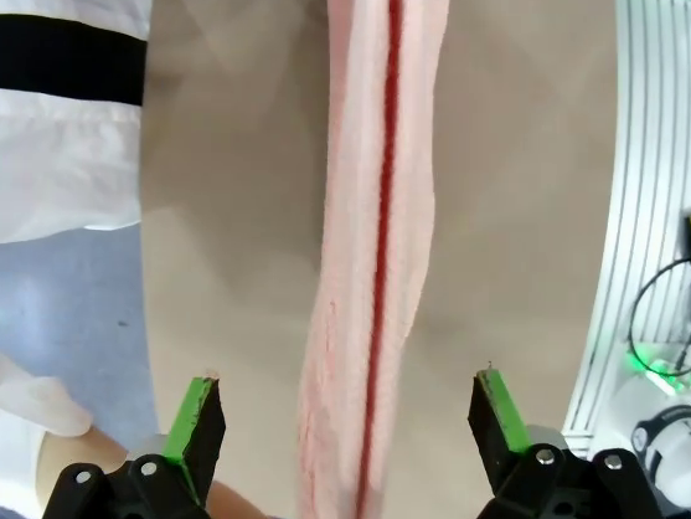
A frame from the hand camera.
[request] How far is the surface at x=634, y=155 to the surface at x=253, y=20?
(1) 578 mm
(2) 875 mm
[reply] (1)
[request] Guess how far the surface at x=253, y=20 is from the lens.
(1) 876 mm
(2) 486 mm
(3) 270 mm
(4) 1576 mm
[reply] (2)
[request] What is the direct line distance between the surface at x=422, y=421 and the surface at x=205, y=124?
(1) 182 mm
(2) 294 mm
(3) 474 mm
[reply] (3)
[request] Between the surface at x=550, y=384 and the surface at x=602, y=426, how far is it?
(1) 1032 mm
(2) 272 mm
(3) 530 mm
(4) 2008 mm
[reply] (2)
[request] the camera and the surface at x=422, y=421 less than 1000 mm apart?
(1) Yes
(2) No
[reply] (1)
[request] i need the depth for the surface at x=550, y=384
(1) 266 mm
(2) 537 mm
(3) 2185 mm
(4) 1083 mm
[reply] (2)
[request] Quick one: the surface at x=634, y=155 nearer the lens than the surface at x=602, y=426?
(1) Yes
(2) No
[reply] (1)
